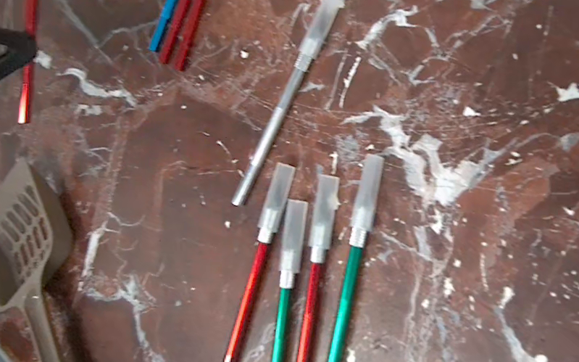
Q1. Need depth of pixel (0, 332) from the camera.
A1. ~0.478 metres

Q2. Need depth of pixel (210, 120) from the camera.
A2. ~0.366 metres

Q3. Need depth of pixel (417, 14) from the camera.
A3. ~0.282 metres

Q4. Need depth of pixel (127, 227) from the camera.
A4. ~0.402 metres

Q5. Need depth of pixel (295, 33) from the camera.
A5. ~0.332 metres

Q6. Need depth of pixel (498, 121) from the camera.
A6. ~0.249 metres

